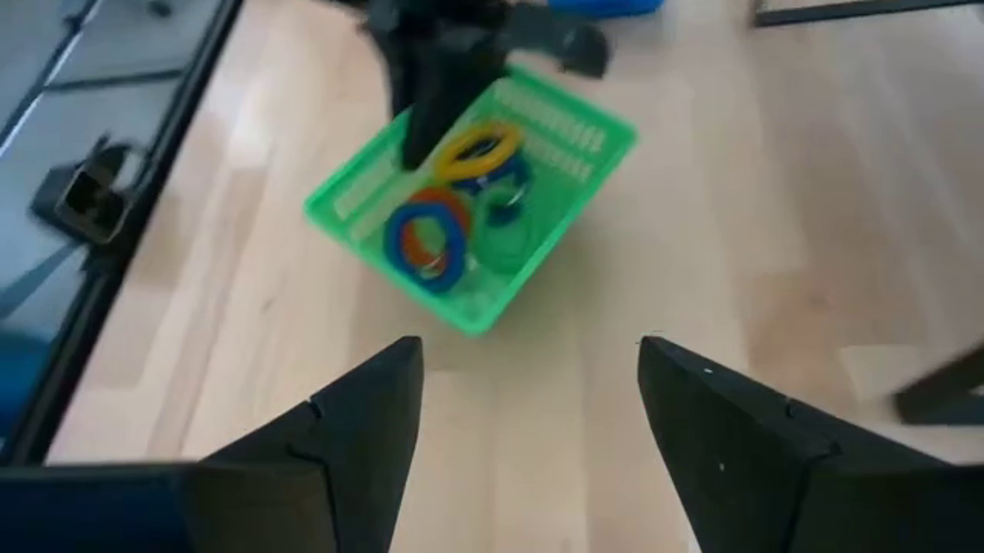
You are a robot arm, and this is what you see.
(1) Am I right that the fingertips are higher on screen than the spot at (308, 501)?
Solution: yes
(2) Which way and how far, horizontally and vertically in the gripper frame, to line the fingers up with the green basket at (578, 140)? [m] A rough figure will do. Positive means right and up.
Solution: (0.04, 0.03)
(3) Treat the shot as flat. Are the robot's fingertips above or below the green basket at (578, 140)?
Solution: below
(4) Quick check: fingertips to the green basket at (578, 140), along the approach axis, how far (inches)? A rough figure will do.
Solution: 8
